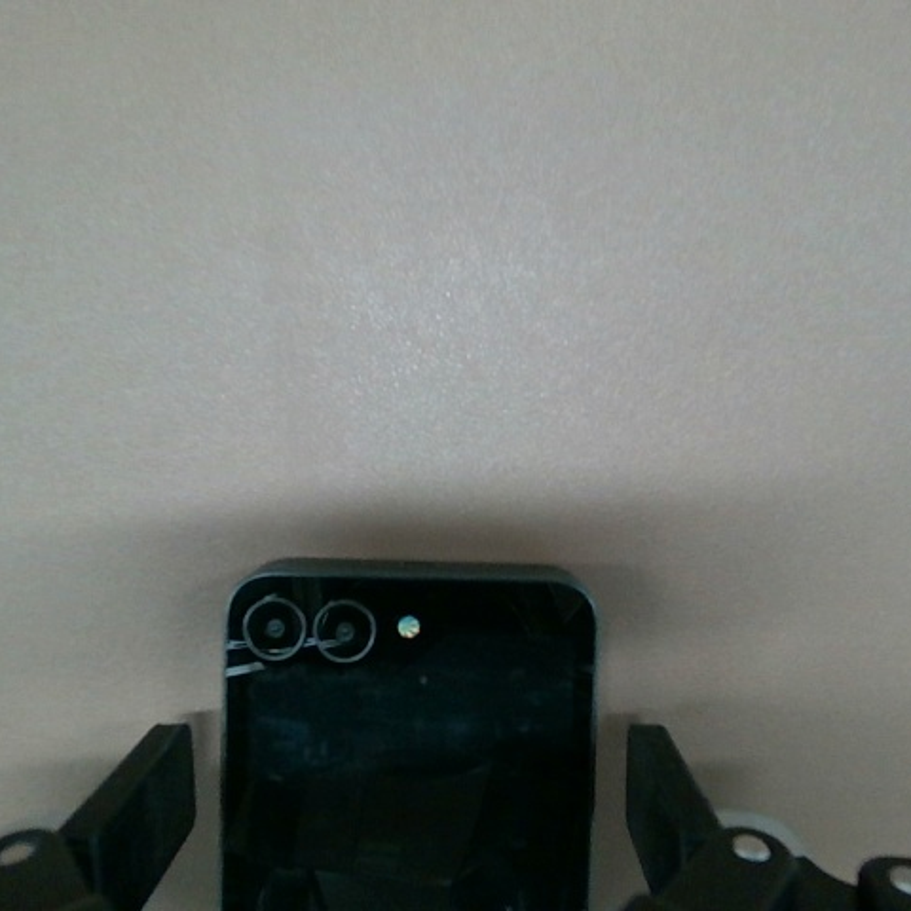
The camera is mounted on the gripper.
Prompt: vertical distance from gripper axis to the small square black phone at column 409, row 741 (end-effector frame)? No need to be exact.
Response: up 14 millimetres

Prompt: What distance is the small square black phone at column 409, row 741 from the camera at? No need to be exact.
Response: 135 millimetres

